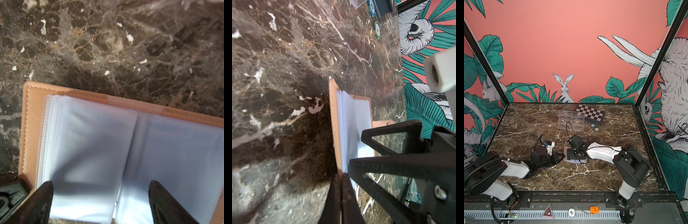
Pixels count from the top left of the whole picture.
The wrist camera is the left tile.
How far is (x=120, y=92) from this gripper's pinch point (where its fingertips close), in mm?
72

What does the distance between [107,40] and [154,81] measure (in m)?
0.048

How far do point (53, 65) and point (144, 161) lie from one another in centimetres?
10.9

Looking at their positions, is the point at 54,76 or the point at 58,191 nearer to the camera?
the point at 58,191

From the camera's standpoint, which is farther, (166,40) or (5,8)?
(5,8)

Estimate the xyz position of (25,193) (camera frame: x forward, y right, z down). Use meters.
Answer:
(0.086, -0.065, 0.057)

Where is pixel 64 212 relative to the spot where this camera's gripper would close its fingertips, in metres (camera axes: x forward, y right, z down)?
(0.001, -0.027, 0.021)

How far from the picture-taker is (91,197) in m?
0.092

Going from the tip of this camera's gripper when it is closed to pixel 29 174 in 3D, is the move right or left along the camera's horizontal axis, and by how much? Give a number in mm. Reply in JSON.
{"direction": "left", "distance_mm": 53}

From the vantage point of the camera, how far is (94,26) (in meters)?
0.103

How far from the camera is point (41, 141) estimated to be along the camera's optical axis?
8.5 cm

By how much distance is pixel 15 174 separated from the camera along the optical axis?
8.9 cm

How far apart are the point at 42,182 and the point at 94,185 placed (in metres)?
0.040

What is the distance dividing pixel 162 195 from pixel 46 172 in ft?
0.261

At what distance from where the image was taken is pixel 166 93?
0.323 ft

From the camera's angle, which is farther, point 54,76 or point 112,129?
point 54,76

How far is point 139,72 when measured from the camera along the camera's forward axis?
10.1 cm

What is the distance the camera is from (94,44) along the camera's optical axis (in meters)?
0.105

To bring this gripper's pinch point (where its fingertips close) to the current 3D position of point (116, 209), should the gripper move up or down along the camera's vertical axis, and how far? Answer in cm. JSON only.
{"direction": "down", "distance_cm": 2.0}

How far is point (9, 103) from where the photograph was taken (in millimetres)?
130

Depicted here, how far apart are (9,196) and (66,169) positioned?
1.76 inches

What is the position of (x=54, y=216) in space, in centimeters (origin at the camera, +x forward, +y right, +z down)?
(9.4, -4.6, 7.9)

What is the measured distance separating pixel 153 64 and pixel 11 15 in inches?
5.61

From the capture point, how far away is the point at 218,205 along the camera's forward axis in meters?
0.092

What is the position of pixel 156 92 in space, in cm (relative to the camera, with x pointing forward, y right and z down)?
(10.0, 3.3, -1.4)
